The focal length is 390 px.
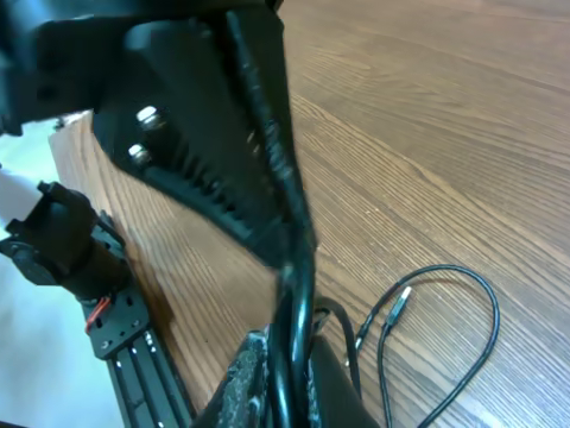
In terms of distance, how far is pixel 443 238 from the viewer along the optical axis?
40.5cm

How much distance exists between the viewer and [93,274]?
1.419 feet

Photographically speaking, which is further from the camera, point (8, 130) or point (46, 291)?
point (46, 291)

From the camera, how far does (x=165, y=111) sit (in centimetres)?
11.2

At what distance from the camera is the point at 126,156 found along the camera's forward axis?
137mm

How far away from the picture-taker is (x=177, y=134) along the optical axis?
123 mm

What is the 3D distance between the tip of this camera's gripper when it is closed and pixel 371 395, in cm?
27.8

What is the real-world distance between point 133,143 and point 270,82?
0.05 meters

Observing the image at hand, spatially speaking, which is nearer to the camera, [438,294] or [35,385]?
[438,294]

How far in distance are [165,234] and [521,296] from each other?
435 millimetres

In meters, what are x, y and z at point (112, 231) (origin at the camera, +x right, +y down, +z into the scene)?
(-0.236, 0.024, 0.536)

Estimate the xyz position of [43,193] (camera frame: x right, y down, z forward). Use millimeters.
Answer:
(-233, -20, 378)

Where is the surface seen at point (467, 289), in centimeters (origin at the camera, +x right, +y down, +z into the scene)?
(17.5, 7.2, 36.3)

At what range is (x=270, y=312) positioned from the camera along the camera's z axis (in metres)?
0.42

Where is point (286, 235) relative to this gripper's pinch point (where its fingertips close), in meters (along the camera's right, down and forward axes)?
(-0.003, -0.028, 0.026)

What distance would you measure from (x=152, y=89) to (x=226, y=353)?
346mm

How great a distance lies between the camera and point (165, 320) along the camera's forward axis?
0.45 m

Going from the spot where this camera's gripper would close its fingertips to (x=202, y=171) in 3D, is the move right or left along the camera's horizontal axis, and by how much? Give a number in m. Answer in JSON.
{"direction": "left", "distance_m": 0.031}

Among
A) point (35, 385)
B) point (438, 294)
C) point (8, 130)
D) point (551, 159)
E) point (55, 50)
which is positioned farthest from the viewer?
point (35, 385)

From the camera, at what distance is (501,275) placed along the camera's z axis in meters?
0.36

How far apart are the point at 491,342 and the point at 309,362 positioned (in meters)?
0.31

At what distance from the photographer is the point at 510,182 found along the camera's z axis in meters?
0.42

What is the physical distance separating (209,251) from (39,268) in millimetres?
184

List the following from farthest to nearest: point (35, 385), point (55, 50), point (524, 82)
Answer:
point (35, 385) > point (524, 82) > point (55, 50)

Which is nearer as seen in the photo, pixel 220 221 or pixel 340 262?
pixel 220 221

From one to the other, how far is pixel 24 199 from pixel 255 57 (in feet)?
1.11

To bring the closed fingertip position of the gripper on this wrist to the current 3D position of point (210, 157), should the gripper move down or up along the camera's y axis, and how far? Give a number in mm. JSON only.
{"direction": "up", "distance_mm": 51}
